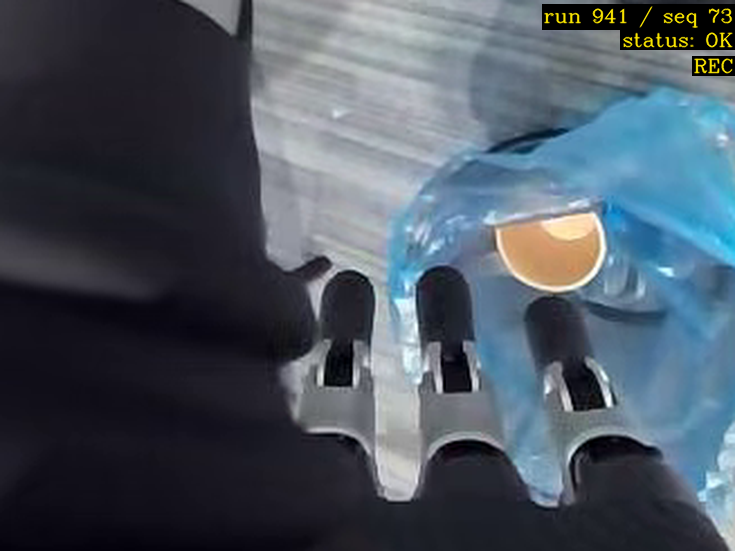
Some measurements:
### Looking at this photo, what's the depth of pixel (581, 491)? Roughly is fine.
Maybe 10 centimetres.

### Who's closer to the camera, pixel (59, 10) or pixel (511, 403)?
Pixel (59, 10), by the look of it.

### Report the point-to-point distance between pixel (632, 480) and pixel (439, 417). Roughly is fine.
I get 5 centimetres.

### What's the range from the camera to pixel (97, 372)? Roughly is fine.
Estimated at 5 centimetres.

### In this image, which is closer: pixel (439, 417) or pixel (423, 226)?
Pixel (439, 417) is nearer.

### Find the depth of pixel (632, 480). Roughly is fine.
It's 10 centimetres away.

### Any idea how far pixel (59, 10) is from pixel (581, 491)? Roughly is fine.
Just about 9 centimetres.

